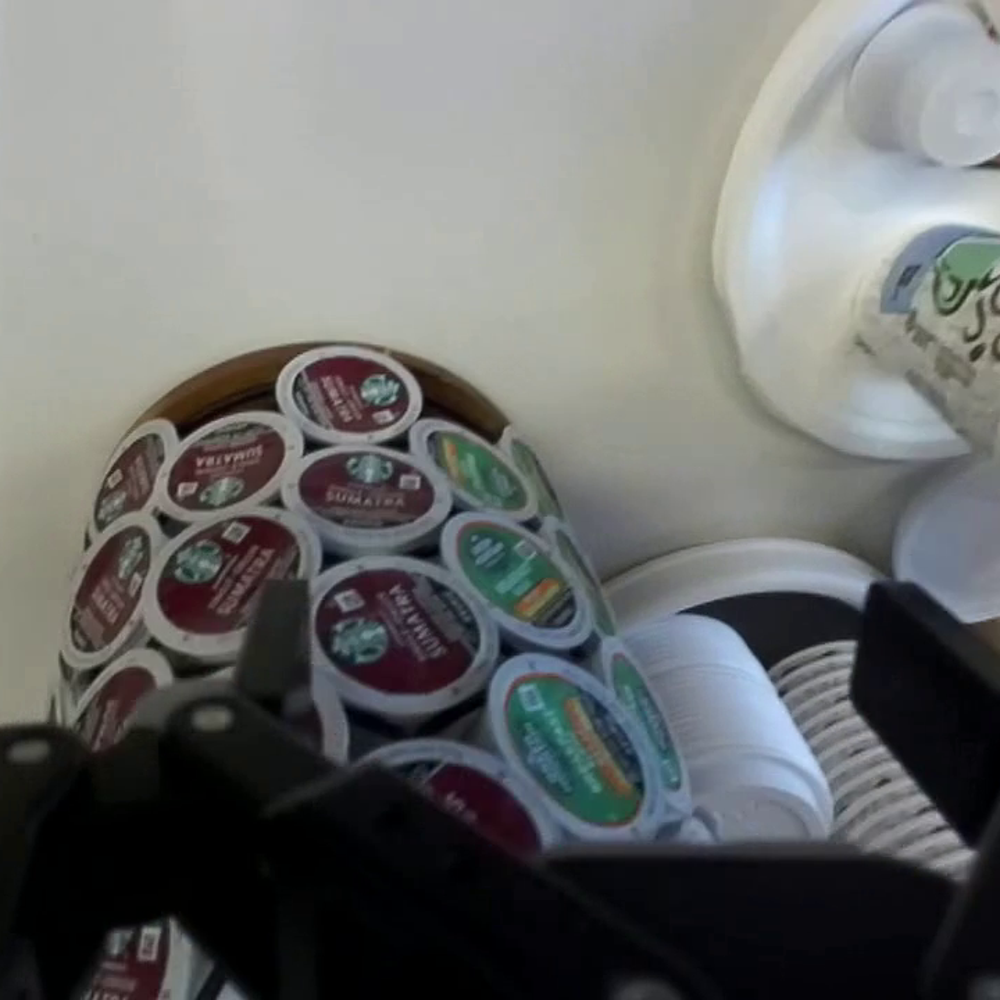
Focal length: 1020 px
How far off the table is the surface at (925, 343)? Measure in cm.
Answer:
~5.1 cm
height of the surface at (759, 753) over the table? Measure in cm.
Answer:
~11.0 cm
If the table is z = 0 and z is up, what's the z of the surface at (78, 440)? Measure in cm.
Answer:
~0.0 cm
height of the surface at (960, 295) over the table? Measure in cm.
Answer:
~5.4 cm
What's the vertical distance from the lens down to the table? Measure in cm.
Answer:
~36.8 cm
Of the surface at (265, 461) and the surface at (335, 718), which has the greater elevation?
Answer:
the surface at (335, 718)
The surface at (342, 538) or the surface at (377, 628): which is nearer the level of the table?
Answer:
the surface at (342, 538)
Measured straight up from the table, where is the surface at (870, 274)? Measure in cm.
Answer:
~0.0 cm
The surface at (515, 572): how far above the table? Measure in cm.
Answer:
~14.0 cm
